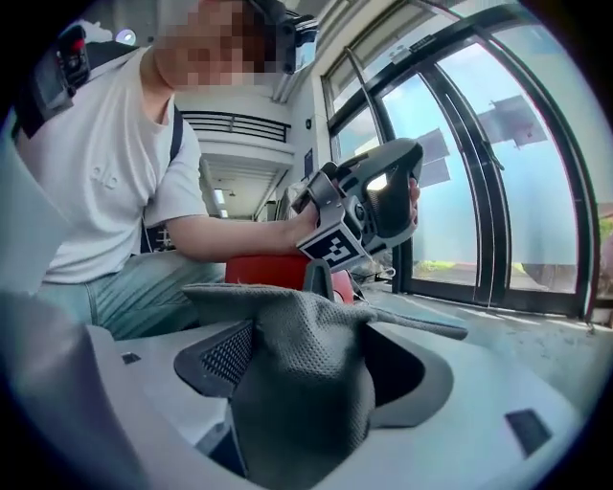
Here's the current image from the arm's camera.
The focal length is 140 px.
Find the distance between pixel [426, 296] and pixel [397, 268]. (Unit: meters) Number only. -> 0.37
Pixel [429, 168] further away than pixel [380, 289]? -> No
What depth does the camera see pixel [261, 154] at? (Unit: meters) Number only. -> 2.41
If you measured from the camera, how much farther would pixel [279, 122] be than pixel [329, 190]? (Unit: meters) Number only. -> 2.51
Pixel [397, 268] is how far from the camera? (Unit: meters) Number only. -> 1.29
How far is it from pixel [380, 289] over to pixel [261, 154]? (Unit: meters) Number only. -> 2.92
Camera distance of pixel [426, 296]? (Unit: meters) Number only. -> 1.06
